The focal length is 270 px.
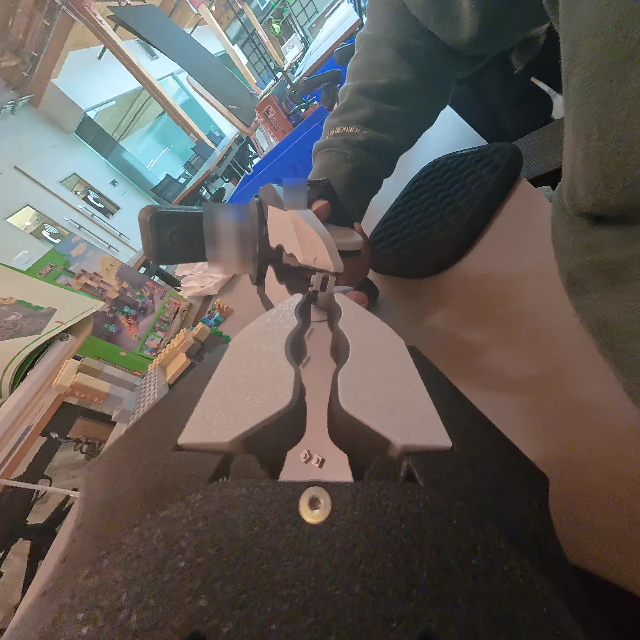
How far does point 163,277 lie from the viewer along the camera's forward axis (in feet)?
4.37

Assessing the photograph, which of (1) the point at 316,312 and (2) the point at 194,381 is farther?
(1) the point at 316,312

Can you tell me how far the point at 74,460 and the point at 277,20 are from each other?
7141 mm

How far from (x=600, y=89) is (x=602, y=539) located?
214mm

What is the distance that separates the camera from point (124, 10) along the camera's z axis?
79.1 cm

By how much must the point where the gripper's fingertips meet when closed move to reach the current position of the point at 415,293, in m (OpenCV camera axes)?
(0.097, -0.017, 0.125)

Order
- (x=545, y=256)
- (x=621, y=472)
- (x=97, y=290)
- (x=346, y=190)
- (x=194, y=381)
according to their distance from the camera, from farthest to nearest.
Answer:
(x=97, y=290), (x=346, y=190), (x=545, y=256), (x=621, y=472), (x=194, y=381)

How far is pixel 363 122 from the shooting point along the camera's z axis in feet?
0.83

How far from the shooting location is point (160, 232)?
20.3cm

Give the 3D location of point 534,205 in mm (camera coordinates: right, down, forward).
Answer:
(193, -102, 241)

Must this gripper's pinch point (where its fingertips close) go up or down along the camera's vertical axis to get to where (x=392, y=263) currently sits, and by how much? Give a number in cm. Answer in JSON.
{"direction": "up", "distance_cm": 5.2}

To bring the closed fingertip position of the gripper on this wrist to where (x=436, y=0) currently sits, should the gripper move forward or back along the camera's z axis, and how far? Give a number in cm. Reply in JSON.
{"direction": "forward", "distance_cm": 7.0}

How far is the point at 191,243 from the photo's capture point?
21.9 cm

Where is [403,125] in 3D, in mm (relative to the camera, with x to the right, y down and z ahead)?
(81, -189, 261)

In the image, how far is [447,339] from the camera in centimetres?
22.1

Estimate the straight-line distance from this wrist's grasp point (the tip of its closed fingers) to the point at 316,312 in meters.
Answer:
0.005

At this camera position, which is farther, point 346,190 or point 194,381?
point 346,190

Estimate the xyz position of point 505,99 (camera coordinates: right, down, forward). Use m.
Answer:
(0.549, -0.654, 0.796)

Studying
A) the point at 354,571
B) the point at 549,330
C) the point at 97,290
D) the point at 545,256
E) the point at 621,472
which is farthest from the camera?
the point at 97,290

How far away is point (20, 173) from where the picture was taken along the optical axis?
12.986 ft

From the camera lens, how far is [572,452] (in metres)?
0.14

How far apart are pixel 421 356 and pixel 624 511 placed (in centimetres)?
13.3

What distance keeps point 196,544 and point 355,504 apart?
1.08 inches

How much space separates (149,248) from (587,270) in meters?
0.30

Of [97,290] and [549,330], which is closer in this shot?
[549,330]

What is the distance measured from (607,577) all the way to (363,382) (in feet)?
0.49

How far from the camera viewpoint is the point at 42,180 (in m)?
4.15
